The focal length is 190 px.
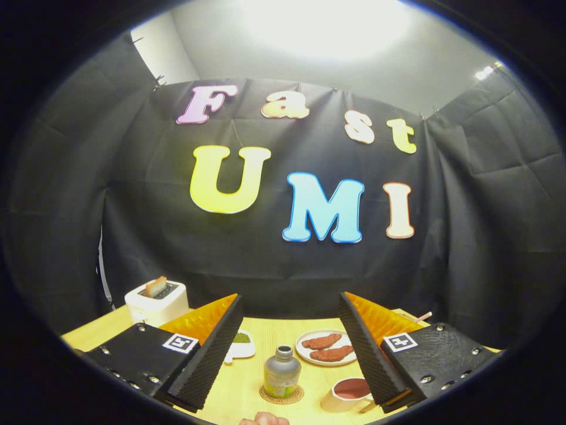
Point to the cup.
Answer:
[349, 394]

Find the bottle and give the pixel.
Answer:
[282, 371]

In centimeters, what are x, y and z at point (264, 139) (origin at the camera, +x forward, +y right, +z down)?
(72.3, -7.7, -33.4)

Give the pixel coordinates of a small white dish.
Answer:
(241, 346)

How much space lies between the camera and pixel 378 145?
2.608 ft

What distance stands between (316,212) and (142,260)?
72.7 centimetres

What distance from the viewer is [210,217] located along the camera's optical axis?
0.66 metres

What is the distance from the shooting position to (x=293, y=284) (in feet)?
2.15

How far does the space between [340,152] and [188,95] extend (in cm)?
81.8

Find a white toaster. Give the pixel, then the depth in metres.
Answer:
(156, 303), 0.327 metres

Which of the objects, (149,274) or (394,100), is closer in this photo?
(149,274)

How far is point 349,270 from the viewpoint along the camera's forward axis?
69.0 centimetres

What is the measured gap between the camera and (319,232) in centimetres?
69.3

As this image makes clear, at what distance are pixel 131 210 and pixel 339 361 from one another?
36.39 inches

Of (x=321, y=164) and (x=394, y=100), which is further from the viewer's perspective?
(x=394, y=100)

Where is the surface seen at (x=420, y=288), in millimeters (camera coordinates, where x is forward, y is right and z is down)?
(722, 693, 438)

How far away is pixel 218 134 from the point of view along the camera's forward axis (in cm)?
70.5

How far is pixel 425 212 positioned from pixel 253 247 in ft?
2.76

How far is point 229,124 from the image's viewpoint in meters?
0.72

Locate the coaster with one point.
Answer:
(289, 400)

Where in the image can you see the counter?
(254, 389)

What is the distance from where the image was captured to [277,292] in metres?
0.65
